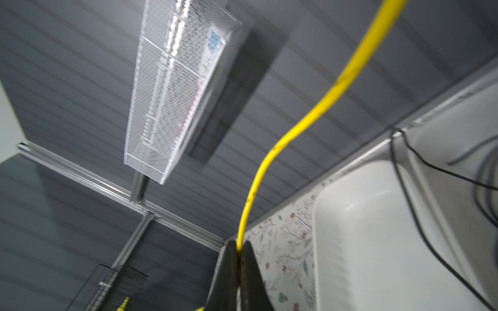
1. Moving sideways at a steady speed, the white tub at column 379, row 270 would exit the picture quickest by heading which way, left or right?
Right.
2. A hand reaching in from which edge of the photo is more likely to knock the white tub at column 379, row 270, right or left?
Right.
